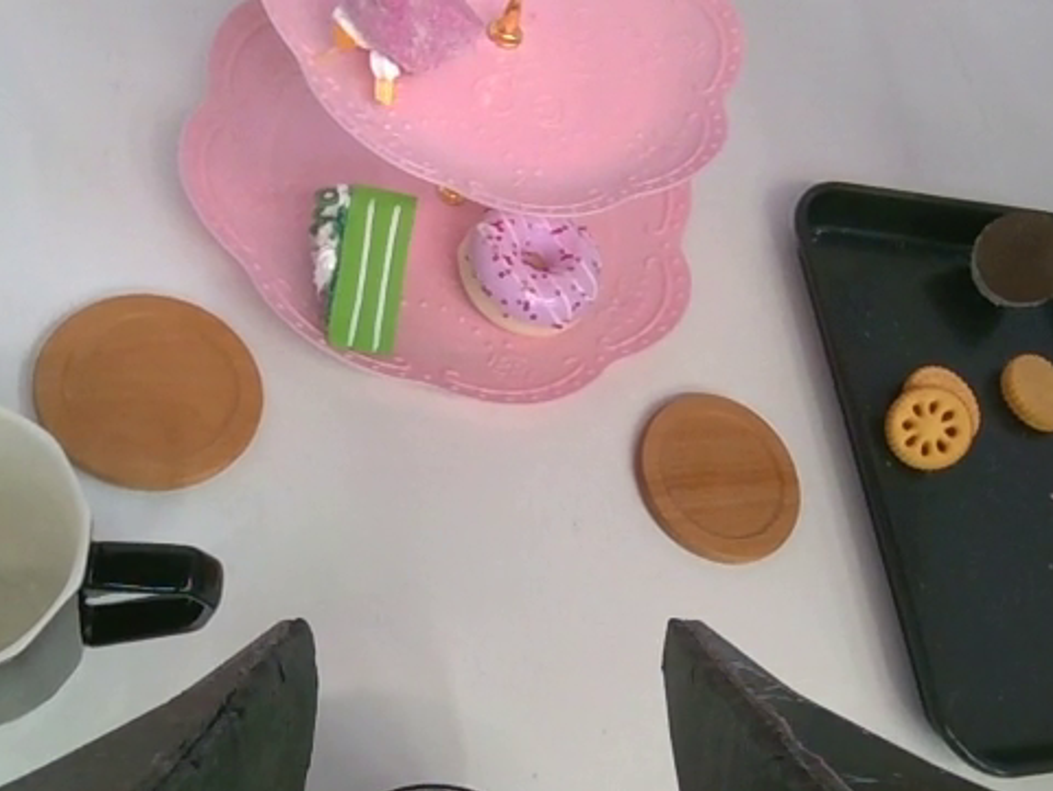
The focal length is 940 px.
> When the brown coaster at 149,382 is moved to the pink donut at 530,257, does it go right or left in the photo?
right
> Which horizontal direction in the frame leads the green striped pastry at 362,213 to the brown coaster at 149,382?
left
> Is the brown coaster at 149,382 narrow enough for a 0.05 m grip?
no
